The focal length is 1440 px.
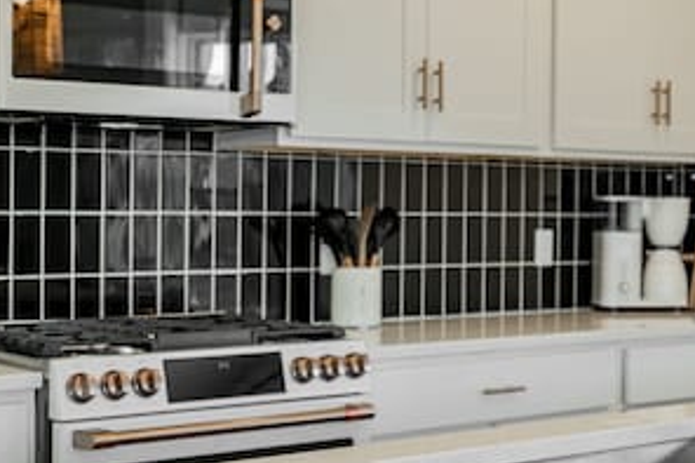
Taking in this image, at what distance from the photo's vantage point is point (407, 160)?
4.01 metres

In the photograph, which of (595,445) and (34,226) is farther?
(34,226)

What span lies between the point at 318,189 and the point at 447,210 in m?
0.46

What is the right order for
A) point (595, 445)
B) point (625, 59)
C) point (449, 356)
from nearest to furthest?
point (595, 445) < point (449, 356) < point (625, 59)

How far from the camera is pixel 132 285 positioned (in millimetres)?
3557

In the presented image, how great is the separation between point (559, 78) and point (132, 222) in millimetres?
1226

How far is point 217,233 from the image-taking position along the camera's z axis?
3.69 metres

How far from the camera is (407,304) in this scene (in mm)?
4029

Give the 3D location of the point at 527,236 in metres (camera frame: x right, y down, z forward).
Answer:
(0.54, 0.01, 4.30)

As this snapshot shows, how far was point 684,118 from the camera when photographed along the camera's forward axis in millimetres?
4233

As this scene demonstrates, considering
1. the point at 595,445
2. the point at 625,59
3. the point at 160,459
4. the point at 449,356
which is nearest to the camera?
the point at 595,445

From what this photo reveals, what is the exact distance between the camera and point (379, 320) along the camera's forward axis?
3767mm

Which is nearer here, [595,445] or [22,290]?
[595,445]

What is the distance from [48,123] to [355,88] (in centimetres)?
73

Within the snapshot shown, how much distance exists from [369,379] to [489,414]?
0.39 metres

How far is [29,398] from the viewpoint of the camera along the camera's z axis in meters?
2.75

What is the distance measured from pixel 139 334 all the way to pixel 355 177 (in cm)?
108

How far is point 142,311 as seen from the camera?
11.7 ft

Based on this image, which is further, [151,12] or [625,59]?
[625,59]

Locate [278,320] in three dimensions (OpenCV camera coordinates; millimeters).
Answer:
(-171, 223, 3634)

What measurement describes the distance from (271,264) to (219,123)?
1.78 feet

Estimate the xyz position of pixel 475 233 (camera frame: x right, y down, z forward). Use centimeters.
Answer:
(37, 1, 419)

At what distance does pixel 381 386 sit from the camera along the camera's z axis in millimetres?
3268
